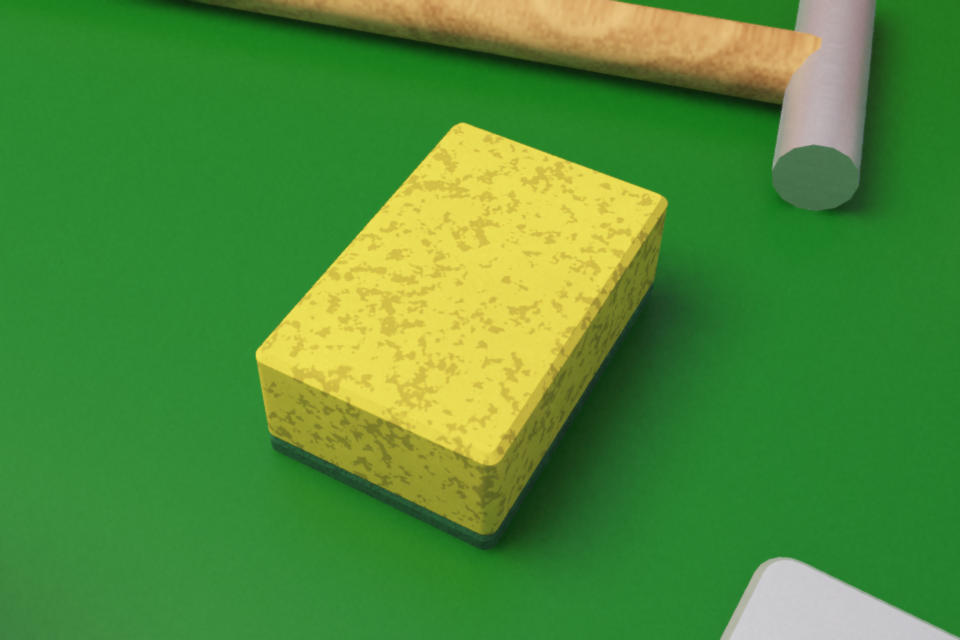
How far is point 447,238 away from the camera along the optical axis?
33.6 centimetres

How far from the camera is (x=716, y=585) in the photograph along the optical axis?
31.3cm

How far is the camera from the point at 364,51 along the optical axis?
1.499ft

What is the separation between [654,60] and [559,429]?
15.7 centimetres

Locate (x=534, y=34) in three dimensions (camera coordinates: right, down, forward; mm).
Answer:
(19, -99, 436)

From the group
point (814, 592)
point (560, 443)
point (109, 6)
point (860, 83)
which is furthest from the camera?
point (109, 6)

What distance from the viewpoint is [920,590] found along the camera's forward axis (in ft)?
1.03

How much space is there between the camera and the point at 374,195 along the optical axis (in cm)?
40.6

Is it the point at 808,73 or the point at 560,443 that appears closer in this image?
the point at 560,443

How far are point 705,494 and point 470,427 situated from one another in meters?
0.07

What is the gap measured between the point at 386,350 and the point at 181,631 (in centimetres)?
8.3

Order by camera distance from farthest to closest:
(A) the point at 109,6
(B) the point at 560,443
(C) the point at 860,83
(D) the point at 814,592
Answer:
(A) the point at 109,6 → (C) the point at 860,83 → (B) the point at 560,443 → (D) the point at 814,592

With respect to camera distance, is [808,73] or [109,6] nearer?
[808,73]

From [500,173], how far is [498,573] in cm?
11.2

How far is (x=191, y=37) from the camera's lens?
46.0 cm

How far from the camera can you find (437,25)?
44.3cm

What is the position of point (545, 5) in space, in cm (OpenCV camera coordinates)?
(2.3, -10.9, 43.5)

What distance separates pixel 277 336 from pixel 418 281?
39mm

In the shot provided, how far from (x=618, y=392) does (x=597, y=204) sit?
0.05 metres

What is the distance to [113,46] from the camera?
1.496 ft

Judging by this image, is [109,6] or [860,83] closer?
[860,83]

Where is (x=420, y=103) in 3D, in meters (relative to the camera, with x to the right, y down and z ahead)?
(-0.021, -0.075, 0.438)

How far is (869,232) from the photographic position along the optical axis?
0.40 m
